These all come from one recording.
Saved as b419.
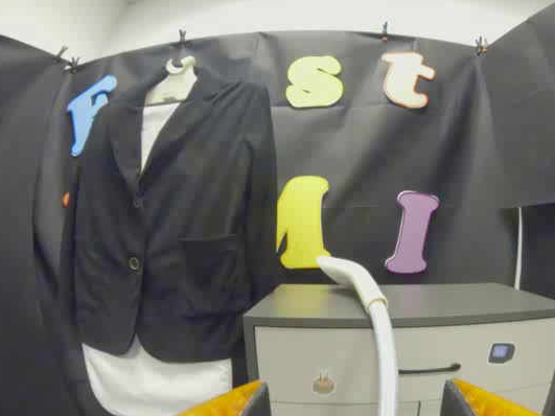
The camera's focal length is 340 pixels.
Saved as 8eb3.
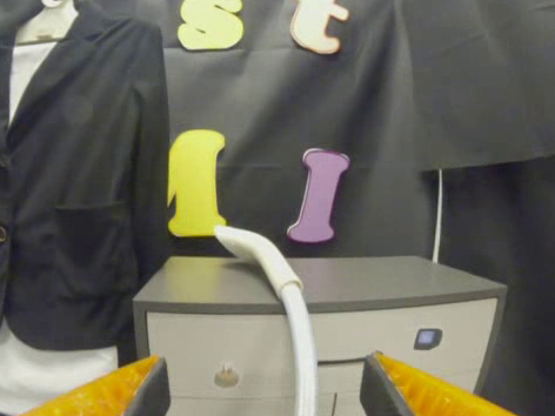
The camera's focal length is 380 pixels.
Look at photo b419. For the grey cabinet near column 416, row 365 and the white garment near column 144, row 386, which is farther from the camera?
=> The white garment lies farther out.
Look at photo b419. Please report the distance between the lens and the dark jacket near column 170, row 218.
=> Approximately 22.9 in.
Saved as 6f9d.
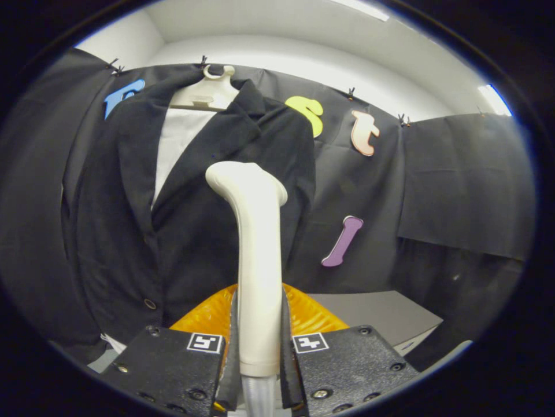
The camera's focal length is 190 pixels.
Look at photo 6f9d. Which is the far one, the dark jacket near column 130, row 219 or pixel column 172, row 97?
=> Pixel column 172, row 97 is the more distant one.
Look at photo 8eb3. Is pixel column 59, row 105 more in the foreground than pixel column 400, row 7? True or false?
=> true
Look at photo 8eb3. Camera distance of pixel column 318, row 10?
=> It's 39.4 in away.
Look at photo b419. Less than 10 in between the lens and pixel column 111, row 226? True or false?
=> false
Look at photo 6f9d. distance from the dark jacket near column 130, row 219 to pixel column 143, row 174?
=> 2.9 in
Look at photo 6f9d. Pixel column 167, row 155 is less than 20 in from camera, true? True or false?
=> true
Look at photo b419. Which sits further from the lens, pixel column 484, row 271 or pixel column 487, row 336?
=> Pixel column 484, row 271.
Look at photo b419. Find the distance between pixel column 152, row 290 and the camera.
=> 22.0 in, roughly.
